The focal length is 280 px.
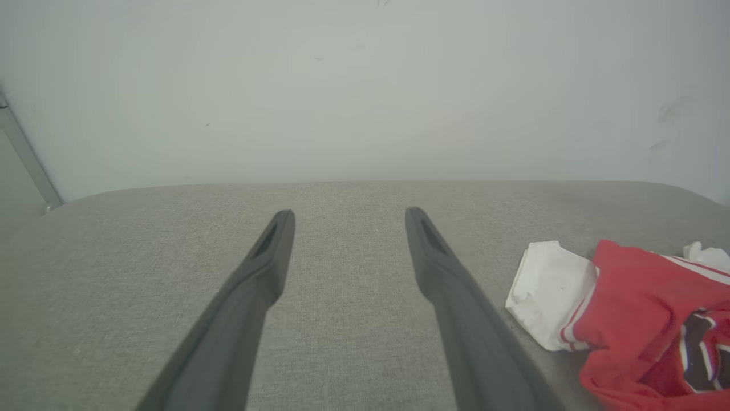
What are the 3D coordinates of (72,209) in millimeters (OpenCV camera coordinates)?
(-381, 17, 348)

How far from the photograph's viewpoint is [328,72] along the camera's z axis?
0.489m

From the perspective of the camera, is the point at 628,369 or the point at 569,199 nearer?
the point at 628,369

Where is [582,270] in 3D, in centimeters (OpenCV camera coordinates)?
(21.8, 7.4, 26.8)

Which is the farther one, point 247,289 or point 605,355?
point 605,355

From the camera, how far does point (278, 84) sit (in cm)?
48.9

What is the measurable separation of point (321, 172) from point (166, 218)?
0.308m

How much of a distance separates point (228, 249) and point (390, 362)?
0.186 meters

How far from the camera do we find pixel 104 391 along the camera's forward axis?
16.4cm

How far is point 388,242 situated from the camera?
0.293m

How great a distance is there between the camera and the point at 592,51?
52.1cm

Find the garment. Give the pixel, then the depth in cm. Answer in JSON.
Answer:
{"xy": [639, 307], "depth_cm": 16.6}

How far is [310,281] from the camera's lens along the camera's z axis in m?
0.245

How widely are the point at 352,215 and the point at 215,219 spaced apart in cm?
15.9

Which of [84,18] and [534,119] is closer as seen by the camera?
[84,18]

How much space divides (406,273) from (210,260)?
18.5cm

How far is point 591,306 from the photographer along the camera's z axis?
0.186 m

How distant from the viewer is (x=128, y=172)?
538mm
